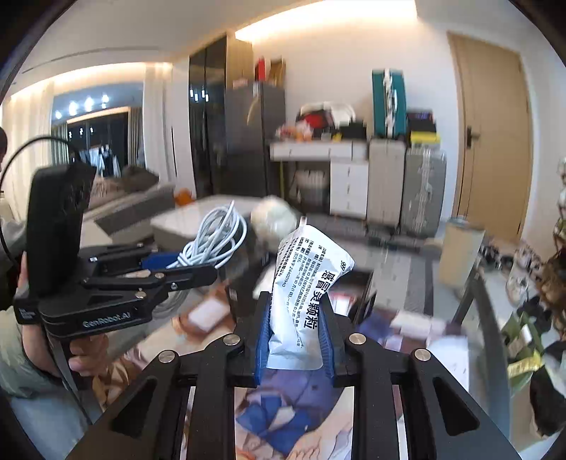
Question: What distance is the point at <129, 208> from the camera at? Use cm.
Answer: Maybe 133.1cm.

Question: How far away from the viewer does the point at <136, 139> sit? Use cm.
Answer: About 319.9cm.

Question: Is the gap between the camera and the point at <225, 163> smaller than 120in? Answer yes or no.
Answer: Yes.

